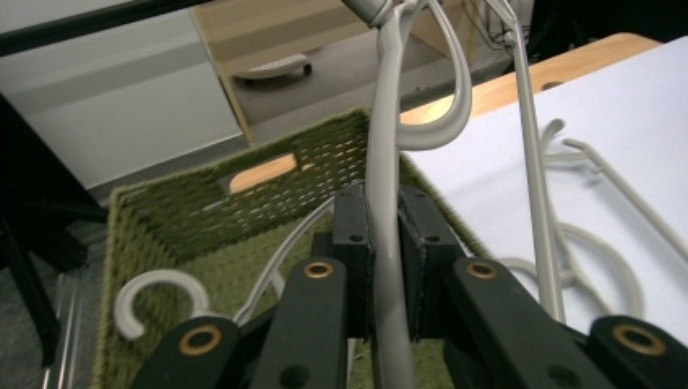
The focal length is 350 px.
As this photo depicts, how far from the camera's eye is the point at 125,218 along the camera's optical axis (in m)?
0.315

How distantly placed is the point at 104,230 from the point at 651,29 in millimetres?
2031

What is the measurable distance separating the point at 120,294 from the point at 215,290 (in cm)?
12.0

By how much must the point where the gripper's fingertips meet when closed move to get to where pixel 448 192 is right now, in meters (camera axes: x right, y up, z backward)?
(0.117, 0.010, -0.314)

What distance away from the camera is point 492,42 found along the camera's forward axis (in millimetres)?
1809

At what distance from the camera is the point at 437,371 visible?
288 millimetres

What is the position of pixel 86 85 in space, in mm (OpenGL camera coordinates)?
(-831, 354, -1126)

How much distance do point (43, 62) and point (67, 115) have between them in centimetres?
17.5

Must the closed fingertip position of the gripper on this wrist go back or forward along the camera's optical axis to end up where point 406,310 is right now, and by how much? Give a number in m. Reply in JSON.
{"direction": "back", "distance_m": 0.029}

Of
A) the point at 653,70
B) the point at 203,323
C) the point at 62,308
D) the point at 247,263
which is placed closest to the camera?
the point at 203,323

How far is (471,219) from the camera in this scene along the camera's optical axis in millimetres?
395

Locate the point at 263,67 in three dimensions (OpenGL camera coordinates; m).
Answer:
(-0.413, 0.651, -1.794)

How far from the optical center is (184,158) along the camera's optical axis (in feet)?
4.709

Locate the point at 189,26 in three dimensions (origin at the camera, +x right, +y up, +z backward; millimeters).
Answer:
(-520, 561, -1169)

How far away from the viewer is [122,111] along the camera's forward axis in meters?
1.220

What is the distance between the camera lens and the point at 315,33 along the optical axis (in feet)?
4.630

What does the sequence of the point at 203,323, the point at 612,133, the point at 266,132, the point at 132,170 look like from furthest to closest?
the point at 266,132
the point at 132,170
the point at 612,133
the point at 203,323

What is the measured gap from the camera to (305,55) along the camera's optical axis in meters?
2.069

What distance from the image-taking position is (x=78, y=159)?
1.247 m

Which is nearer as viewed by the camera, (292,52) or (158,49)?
(158,49)

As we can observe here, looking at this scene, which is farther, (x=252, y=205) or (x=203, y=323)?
(x=252, y=205)

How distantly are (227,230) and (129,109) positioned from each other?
109.8 cm

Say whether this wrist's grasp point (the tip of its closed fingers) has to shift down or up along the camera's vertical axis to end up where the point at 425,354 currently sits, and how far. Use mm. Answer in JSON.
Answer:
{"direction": "down", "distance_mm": 128}

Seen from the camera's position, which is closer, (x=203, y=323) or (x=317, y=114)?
(x=203, y=323)

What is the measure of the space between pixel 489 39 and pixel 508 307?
6.689 feet

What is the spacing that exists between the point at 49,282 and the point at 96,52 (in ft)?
2.641

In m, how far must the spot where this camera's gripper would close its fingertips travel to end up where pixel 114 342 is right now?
0.220
